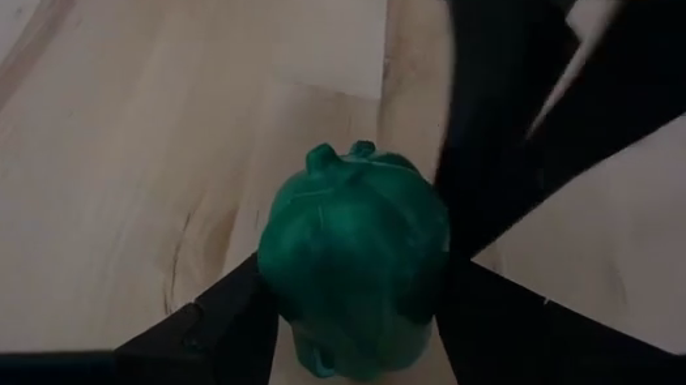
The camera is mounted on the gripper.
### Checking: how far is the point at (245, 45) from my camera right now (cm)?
I'd say 18.0 cm.

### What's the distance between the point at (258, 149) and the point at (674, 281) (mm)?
approx 169 mm

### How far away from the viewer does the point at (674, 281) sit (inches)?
I'd say 6.8 in.

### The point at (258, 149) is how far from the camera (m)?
Maybe 0.155 m.

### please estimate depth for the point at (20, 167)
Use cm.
Depth: 13.0 cm.

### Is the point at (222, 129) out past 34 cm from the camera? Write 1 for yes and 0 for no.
0

